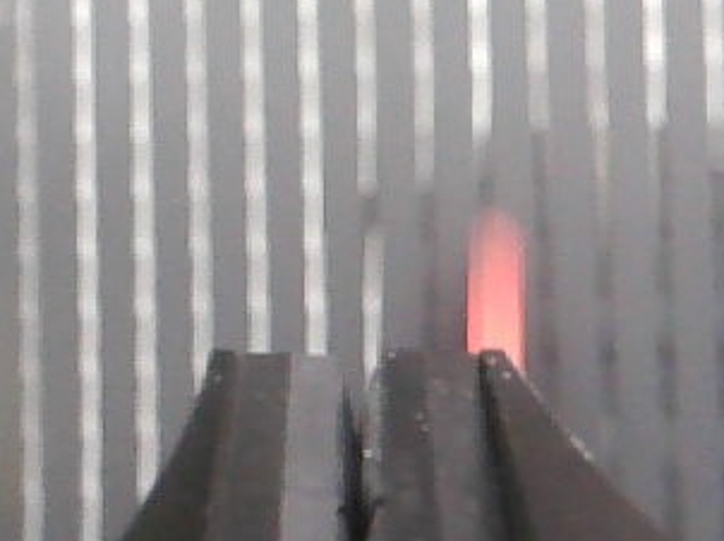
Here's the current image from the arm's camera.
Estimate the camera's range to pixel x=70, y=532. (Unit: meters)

The camera is 0.346 m from pixel x=70, y=532.

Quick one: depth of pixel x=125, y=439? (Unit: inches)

Close to 13.5 in.

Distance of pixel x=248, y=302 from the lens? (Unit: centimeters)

That's 33.3 cm.

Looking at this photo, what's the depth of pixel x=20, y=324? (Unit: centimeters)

34.1 cm or so.

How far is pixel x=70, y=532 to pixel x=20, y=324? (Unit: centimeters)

The distance is about 6.0 cm.

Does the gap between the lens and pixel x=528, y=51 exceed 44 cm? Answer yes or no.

No.

